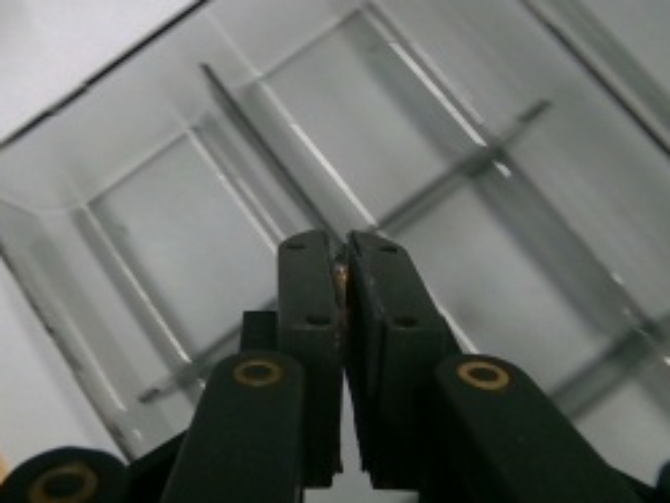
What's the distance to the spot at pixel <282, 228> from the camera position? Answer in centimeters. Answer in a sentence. The spot at pixel <282, 228> appears at a camera distance of 16.0 cm.
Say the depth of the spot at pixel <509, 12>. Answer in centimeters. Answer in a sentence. Looking through the camera, the spot at pixel <509, 12> is about 17.2 cm away.
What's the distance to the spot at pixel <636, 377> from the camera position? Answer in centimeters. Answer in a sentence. Seen from the camera, the spot at pixel <636, 377> lies at a depth of 15.3 cm.
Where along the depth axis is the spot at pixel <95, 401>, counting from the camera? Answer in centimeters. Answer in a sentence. The spot at pixel <95, 401> lies at roughly 14.3 cm from the camera.
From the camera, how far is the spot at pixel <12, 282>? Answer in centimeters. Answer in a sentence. The spot at pixel <12, 282> sits 16.1 cm from the camera.
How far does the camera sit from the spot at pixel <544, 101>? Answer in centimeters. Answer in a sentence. The depth of the spot at pixel <544, 101> is 16.6 cm.
